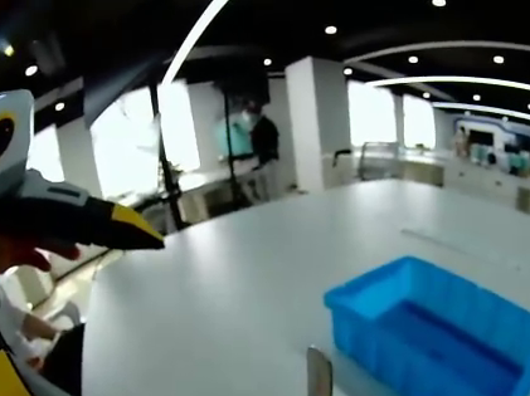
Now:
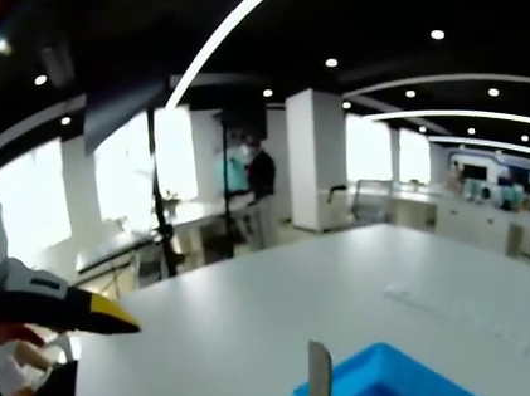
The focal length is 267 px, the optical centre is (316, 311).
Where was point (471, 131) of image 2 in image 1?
[476, 98]
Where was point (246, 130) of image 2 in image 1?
[247, 96]
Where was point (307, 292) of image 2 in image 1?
[323, 230]
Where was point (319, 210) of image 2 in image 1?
[324, 174]
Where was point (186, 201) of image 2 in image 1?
[189, 172]
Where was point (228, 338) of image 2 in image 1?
[244, 272]
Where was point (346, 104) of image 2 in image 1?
[348, 71]
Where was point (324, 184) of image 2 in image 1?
[328, 148]
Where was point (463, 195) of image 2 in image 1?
[470, 160]
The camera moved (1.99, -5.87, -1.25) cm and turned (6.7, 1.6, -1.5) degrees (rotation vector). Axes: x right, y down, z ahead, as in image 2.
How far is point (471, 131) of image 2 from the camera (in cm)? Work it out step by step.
In image 1: (476, 98)
Lens distortion: too large to triangulate
Depth by eye ≈ 384.0 cm
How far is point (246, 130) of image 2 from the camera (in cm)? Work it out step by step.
In image 1: (247, 96)
Lens distortion: too large to triangulate
Depth by eye ≈ 146.9 cm
